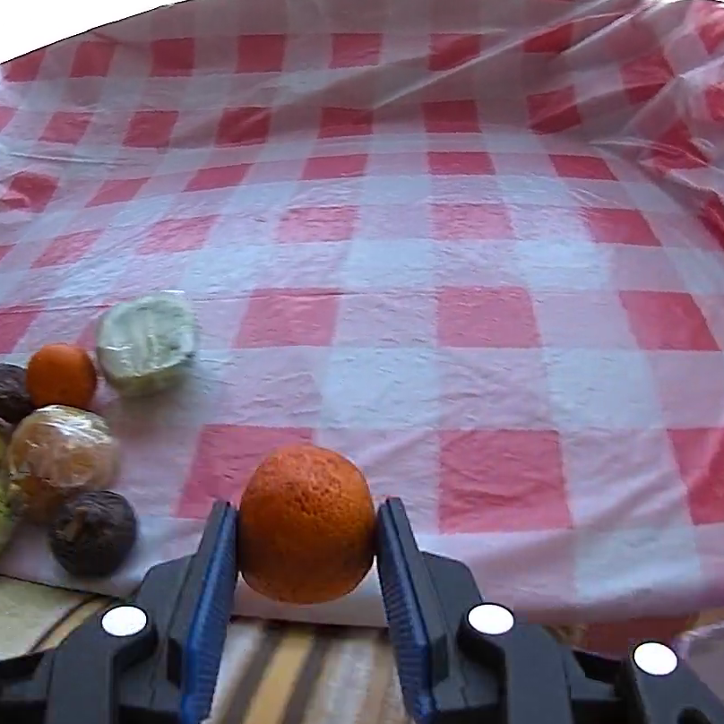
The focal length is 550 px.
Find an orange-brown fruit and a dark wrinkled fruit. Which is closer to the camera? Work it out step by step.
Orange-brown fruit: at (305, 510), depth: about 11.3 cm
Dark wrinkled fruit: at (96, 526), depth: about 21.3 cm
Comparison: 11.3 < 21.3
Closer: orange-brown fruit
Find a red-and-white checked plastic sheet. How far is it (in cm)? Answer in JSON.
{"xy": [509, 243], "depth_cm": 35.1}
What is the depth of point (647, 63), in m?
0.388
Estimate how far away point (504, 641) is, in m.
0.071
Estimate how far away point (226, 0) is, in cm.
55.1
